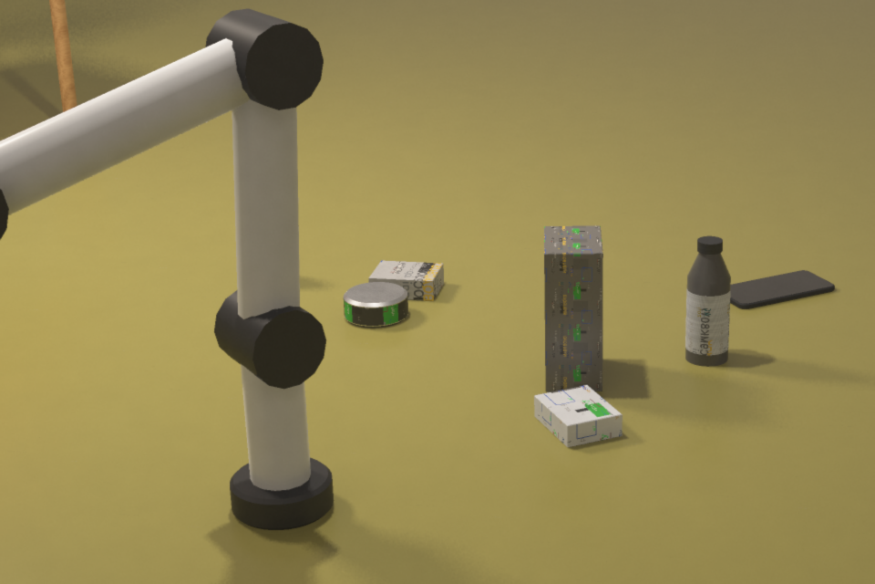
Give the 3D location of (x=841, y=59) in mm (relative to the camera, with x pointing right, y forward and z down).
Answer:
(860, 3378, -494)

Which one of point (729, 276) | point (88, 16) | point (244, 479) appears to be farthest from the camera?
point (88, 16)

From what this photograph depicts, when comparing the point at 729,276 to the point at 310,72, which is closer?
the point at 310,72

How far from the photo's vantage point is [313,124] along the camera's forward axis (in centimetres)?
302.9

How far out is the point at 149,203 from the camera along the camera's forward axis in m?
2.60

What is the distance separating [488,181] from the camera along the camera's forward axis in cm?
265.3

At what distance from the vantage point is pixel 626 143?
111.60 inches

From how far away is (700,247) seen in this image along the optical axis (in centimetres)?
188.3

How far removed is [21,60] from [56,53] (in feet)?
2.29

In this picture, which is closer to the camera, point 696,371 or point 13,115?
point 696,371

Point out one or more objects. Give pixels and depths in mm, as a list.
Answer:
- phone (777, 289): 2126 mm
- bottle (708, 306): 1891 mm

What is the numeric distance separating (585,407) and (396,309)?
0.39m

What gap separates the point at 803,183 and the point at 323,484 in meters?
1.27

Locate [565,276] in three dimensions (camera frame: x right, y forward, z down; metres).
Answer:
(0.146, 1.814, -0.017)

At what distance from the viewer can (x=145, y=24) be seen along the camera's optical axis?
3986 millimetres

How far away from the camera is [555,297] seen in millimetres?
1823

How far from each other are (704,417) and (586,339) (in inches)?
6.38

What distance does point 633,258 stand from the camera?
2.28 metres
